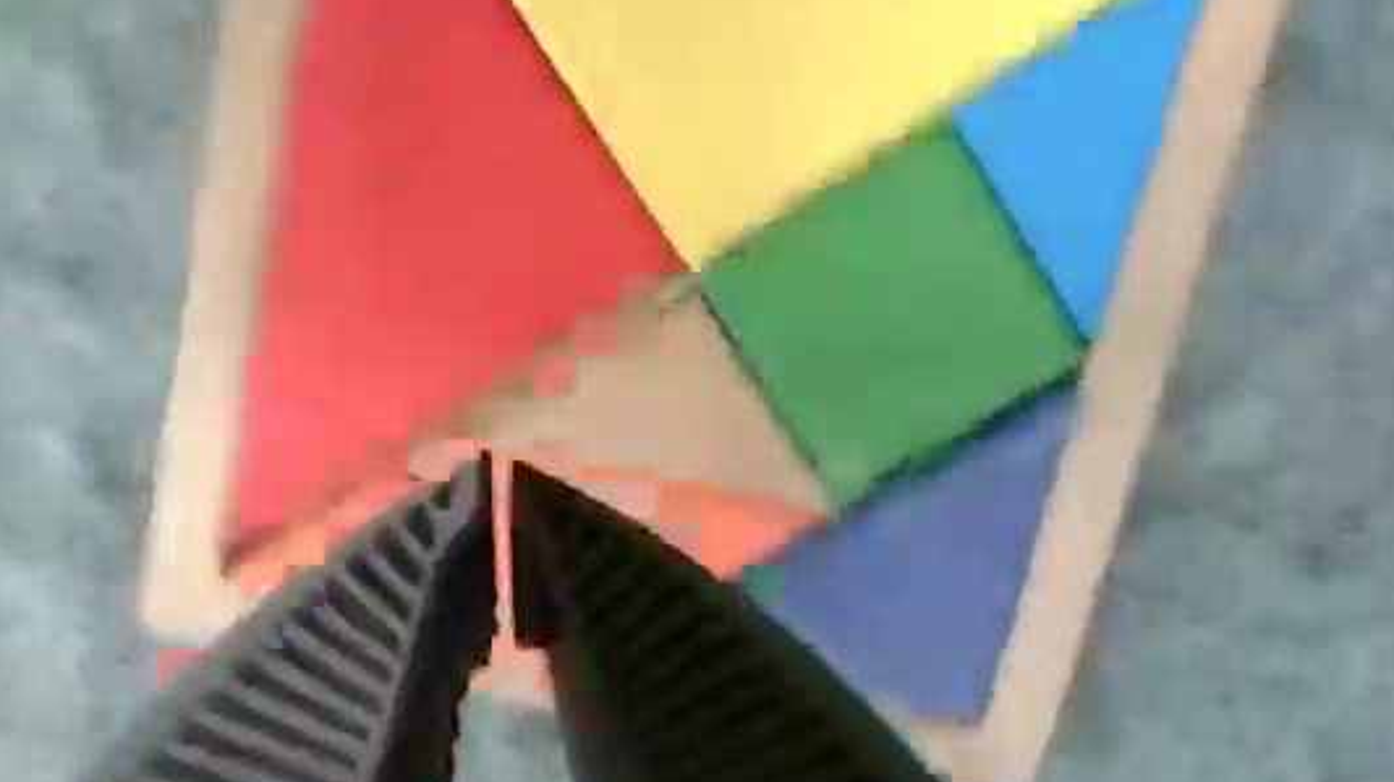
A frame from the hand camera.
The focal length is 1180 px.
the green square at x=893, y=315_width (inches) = 1.4
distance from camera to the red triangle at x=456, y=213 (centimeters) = 14.7
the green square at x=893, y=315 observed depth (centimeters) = 14.5
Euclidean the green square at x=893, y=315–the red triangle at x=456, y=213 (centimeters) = 5.5
